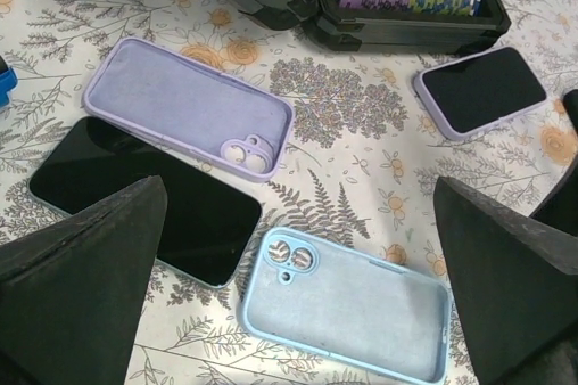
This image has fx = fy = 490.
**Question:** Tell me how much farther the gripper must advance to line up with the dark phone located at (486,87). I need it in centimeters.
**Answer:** 26.3 cm

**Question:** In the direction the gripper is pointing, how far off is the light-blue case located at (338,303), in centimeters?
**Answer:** 4.4 cm

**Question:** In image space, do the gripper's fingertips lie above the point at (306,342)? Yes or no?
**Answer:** yes

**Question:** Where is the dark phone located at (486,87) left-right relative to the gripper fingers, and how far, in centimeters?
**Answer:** right by 18.6 cm

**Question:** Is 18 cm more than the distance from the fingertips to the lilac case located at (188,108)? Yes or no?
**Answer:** no

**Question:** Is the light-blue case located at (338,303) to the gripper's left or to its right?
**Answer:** right

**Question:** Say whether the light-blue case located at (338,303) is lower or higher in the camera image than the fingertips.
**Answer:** lower

